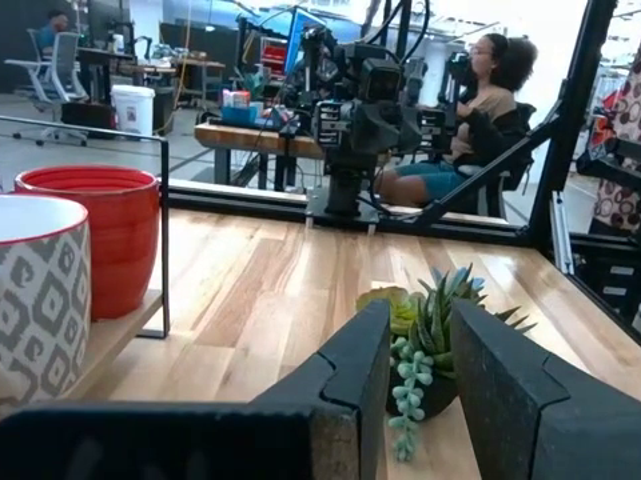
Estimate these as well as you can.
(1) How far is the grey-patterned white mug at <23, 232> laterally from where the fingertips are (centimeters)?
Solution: 20.0 to the left
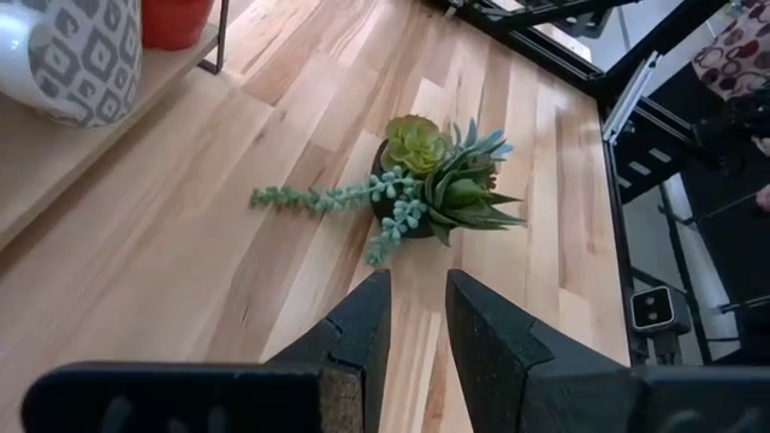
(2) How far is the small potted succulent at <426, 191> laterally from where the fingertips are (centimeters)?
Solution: 2.0 to the right
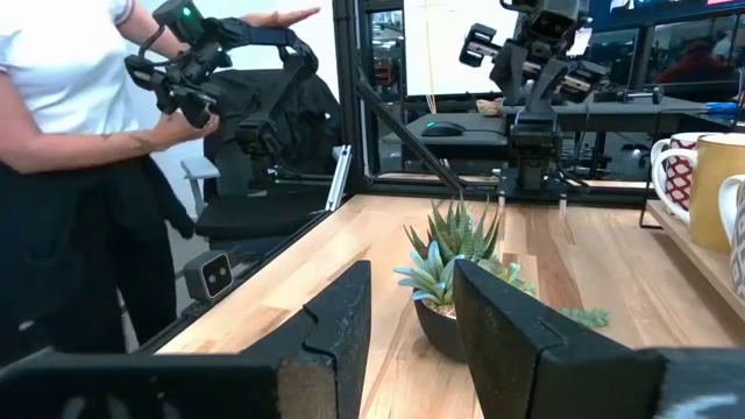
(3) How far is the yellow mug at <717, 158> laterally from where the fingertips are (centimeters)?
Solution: 34.0 to the right
